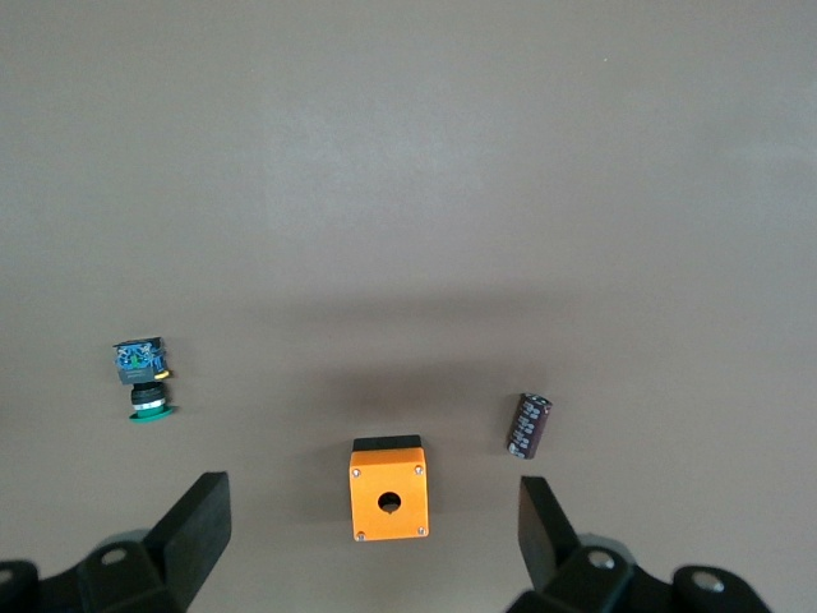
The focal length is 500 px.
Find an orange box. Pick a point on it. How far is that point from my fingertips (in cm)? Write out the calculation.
Where the fingertips would meet: pixel (379, 488), depth ≈ 16.4 cm
Orange box: pixel (387, 466), depth ≈ 46.3 cm
Forward = object depth − fingertip depth = 46.3 − 16.4 = 29.9 cm
Right of the fingertips ≈ -1.2 cm
Down from the fingertips ≈ 8.9 cm
Straight-line distance = √(forward² + right² + down²) = √(29.9² + (-1.2)² + 8.9²) = 31.2 cm
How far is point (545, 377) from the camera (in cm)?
52.1
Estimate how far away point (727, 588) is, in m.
0.093
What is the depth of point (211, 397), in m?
0.504
